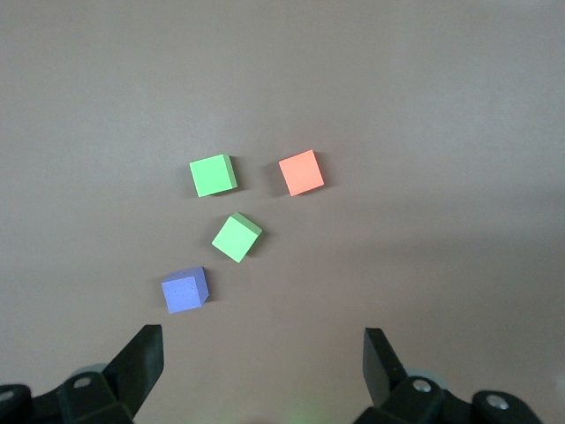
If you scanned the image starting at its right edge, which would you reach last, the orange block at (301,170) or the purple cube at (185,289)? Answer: the purple cube
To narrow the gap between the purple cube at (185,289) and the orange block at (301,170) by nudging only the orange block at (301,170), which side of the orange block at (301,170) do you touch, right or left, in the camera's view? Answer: right
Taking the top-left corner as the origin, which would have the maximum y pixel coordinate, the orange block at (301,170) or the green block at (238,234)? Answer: the green block
